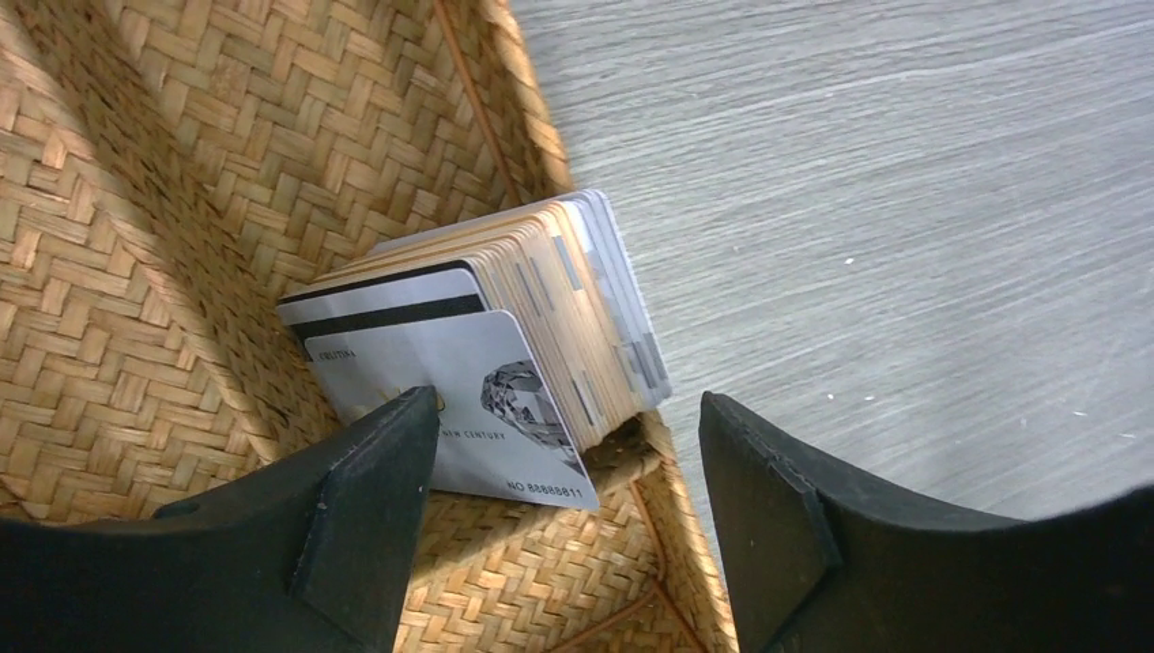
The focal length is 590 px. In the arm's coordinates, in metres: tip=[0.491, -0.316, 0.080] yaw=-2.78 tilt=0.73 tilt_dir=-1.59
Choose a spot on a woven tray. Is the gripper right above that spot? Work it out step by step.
Woven tray: at (242, 136)
Spot straight below the gripper: (564, 400)
Error right in the picture ≈ -0.075 m
Error up in the picture ≈ 0.067 m
Picture right, in the arm's axes = (cos(yaw), sin(yaw)) = (cos(-2.78), sin(-2.78)) = (-0.935, -0.354)
Picture up, in the arm's axes = (-sin(yaw), cos(yaw)) = (0.354, -0.935)
Move = error right × picture right + error up × picture up = -0.075 × (-0.935, -0.354) + 0.067 × (0.354, -0.935) = (0.094, -0.036) m
Goal = tip + move = (0.491, -0.316) + (0.094, -0.036) = (0.585, -0.352) m
Length of the move = √(0.094² + (-0.036)²) = 0.101 m
Lined up (within 0.02 m)? 0.101 ≥ 0.02, so no
